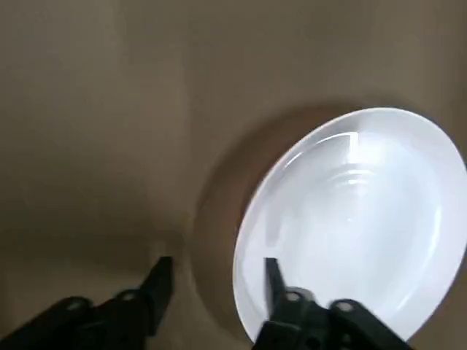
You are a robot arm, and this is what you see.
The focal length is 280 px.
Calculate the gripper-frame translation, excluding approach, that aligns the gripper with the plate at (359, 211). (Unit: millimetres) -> Right 89 millimeters / up 26 millimeters
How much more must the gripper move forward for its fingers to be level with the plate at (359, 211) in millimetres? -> 33 millimeters
